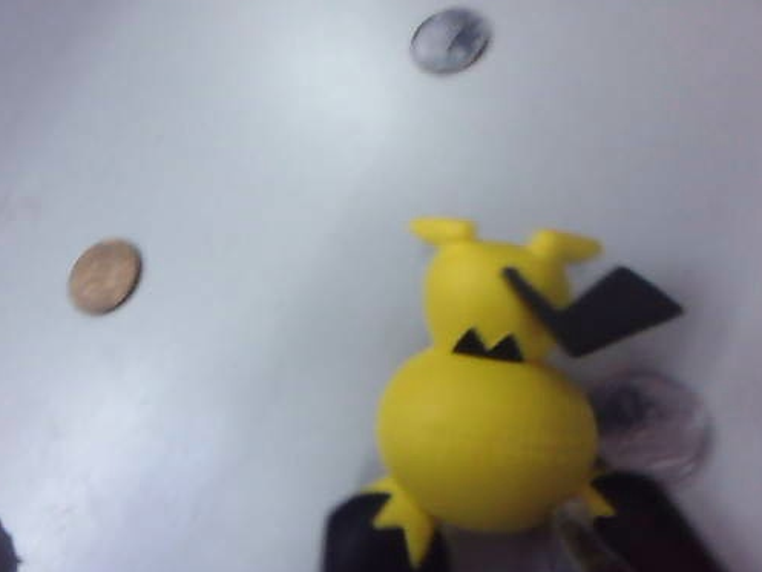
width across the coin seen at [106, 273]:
2.0cm
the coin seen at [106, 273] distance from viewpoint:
17.6cm
